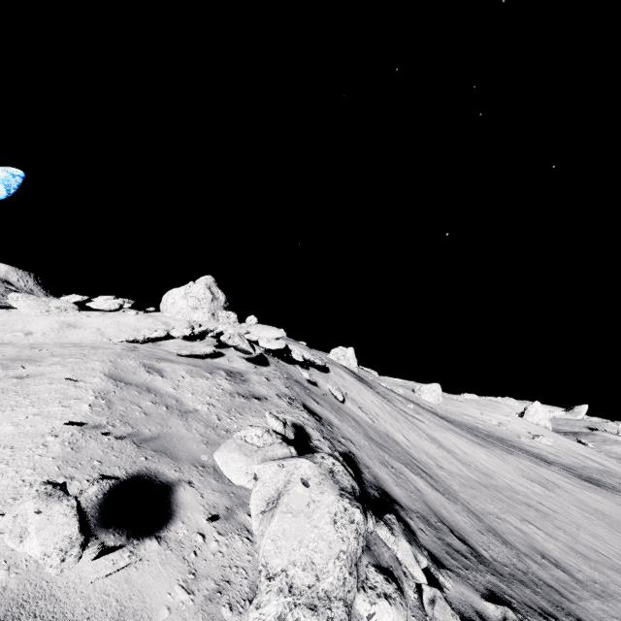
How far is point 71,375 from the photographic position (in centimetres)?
536

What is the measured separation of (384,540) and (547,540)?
924 cm

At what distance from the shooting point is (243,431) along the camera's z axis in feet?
12.4

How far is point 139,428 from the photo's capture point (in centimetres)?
430

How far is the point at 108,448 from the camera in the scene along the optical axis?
3.57 meters

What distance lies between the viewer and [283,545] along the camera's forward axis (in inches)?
93.0

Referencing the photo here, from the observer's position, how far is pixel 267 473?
309cm

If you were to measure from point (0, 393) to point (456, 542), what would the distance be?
7886 mm

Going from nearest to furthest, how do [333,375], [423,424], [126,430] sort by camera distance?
[126,430]
[333,375]
[423,424]

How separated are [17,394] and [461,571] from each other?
277 inches

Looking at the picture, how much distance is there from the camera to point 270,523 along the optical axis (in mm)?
2553

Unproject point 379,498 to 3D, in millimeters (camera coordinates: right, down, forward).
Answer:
(1227, 3321, 5492)

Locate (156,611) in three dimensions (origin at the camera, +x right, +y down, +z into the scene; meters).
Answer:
(-1.11, 2.17, 2.23)

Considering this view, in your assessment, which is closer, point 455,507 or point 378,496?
point 378,496

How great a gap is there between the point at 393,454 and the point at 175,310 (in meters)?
12.0

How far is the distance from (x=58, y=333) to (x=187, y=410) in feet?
30.3

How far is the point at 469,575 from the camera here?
4.69m

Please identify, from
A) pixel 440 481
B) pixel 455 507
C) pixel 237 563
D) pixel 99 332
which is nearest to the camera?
pixel 237 563

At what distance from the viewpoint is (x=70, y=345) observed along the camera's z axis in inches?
353

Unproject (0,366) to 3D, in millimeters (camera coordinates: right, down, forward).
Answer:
(-5601, 1008, 5609)

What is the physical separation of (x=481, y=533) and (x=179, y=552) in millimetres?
7094

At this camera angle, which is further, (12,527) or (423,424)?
(423,424)

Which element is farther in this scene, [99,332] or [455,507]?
[99,332]
